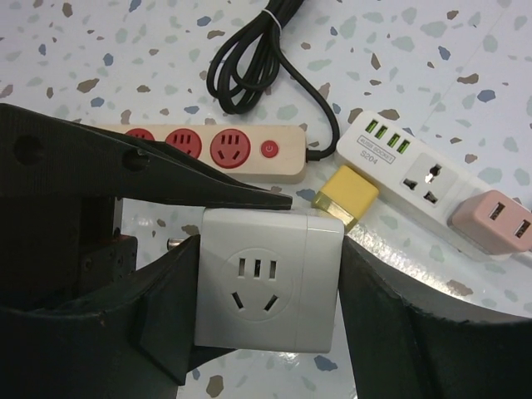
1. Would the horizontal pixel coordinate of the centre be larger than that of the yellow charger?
No
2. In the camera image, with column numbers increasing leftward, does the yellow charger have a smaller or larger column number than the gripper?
Smaller
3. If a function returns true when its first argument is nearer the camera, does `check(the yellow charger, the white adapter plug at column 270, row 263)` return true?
No
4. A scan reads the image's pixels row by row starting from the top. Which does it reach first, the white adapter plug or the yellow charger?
The yellow charger
